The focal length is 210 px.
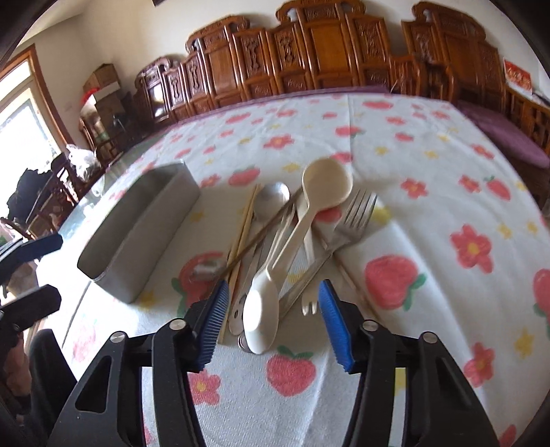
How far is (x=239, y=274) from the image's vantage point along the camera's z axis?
189mm

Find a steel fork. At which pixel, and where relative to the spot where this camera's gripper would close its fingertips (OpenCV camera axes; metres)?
(344, 227), offset (0.065, -0.041, 0.063)

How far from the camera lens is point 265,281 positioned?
151 mm

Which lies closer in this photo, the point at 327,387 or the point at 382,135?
the point at 327,387

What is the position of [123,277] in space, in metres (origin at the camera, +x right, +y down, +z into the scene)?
(-0.161, 0.048, 0.181)

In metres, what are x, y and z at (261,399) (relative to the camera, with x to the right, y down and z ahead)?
(-0.009, 0.116, 0.113)

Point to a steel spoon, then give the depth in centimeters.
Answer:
[273,199], 22.5 centimeters

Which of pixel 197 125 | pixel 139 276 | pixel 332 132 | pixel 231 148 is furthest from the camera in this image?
pixel 197 125

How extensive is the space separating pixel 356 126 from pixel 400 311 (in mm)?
326

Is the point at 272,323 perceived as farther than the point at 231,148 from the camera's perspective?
No

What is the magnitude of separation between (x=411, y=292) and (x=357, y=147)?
0.746 ft

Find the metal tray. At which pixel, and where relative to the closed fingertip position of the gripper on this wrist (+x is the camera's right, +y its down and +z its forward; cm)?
(138, 234), offset (-15.2, -3.4, 7.1)

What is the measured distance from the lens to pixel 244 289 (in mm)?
178

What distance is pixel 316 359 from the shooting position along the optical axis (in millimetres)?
125

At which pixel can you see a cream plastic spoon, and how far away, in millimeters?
(263, 315), 133 millimeters

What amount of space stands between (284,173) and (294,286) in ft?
0.541

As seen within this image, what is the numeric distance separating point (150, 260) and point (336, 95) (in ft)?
1.966

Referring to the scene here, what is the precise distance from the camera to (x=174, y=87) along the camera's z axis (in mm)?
1241

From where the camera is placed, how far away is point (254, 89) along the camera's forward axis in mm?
1106

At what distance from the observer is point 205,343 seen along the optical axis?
0.073 m

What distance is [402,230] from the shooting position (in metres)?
0.172
